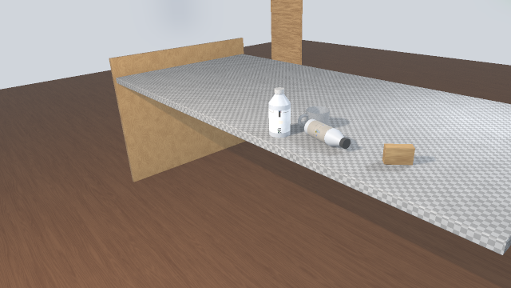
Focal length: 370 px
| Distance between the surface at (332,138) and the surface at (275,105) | 20cm |
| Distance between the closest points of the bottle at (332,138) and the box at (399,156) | 10cm |
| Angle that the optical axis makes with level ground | 24° |
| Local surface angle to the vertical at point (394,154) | 0° |
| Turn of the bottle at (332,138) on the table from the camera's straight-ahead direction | 30° |
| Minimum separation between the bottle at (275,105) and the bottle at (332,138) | 5cm |
